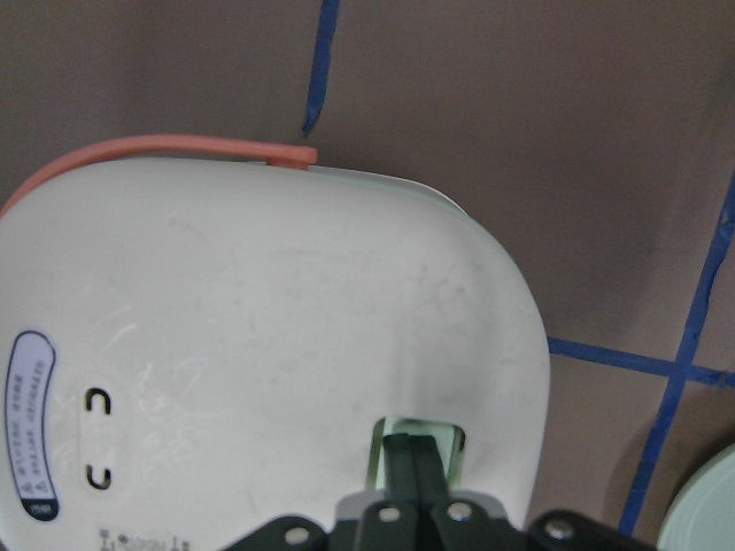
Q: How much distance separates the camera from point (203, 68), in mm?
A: 315 mm
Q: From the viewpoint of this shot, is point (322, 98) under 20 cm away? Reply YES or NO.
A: NO
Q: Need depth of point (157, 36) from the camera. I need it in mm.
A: 313 mm
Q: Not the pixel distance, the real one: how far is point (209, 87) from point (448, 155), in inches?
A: 5.8 in
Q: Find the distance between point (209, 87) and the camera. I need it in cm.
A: 31.7 cm
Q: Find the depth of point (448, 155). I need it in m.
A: 0.310 m
